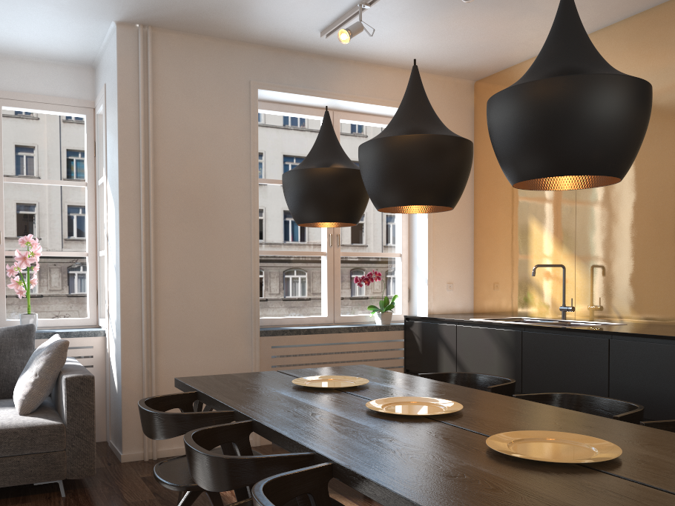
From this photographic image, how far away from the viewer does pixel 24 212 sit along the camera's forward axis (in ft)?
175

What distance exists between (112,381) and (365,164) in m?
2.91

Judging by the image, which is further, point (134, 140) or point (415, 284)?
point (415, 284)

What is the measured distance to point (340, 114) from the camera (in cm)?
520

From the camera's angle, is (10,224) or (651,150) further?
(10,224)

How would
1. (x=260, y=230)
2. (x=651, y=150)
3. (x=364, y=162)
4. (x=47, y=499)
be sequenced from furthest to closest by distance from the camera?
(x=260, y=230) → (x=651, y=150) → (x=47, y=499) → (x=364, y=162)

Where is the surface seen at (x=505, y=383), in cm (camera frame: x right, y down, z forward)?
(79, 61, 307)

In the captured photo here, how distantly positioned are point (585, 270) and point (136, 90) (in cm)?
317

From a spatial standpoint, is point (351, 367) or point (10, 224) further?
point (10, 224)

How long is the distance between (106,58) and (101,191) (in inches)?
391

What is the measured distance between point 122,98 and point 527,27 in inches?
104

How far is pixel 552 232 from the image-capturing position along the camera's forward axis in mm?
4725

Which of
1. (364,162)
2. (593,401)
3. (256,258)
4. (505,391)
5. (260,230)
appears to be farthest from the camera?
(260,230)

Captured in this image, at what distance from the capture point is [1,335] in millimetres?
4092

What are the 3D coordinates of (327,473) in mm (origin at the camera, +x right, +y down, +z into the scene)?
(-26, 582, 1690)

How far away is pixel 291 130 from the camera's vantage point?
53.4 metres

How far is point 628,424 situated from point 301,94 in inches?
132

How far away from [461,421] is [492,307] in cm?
318

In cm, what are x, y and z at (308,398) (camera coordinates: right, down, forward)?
(-12, 59, 261)

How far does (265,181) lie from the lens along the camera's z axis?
4897mm

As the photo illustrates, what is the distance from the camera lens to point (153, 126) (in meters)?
4.28

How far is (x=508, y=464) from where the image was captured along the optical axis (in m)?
1.66

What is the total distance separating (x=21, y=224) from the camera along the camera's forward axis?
53348 mm
